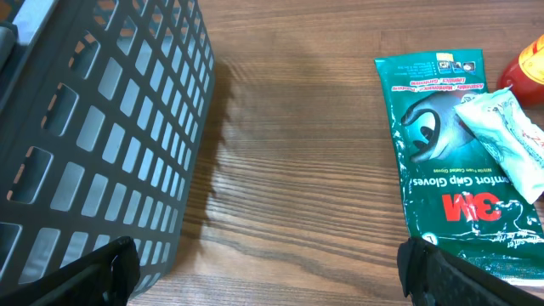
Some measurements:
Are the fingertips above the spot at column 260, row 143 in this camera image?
no
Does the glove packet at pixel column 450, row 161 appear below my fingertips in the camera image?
no
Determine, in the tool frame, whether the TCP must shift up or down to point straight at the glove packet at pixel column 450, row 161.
down
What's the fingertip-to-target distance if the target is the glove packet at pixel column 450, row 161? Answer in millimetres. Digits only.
310
